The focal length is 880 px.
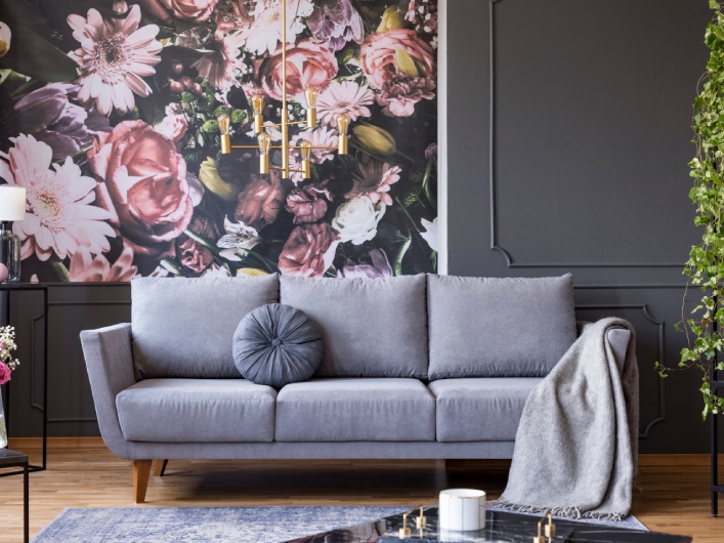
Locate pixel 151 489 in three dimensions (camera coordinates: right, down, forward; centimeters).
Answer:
(-91, 94, 377)

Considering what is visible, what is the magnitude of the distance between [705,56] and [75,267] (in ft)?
11.1

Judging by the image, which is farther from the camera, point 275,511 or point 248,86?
point 248,86

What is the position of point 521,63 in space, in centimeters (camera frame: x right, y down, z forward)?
(80, -104, 440)

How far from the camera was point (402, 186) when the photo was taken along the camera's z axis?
15.2 ft

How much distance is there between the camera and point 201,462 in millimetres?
4318

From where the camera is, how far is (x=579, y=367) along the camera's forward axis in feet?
11.7

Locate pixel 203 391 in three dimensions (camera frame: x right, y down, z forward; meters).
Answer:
(-0.63, 0.48, 3.49)

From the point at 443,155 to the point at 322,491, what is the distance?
178 centimetres

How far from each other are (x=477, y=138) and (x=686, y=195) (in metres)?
1.08

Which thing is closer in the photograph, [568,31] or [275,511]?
[275,511]

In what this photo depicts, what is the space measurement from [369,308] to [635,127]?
1.65 m

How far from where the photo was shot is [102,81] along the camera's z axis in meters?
4.59

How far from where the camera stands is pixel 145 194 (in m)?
4.61

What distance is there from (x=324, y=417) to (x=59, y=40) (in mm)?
2547

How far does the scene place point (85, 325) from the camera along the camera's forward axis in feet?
14.9

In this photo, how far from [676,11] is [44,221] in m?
3.38

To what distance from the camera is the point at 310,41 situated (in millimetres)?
4630

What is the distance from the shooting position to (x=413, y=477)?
403cm

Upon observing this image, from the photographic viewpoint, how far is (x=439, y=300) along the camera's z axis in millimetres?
4040
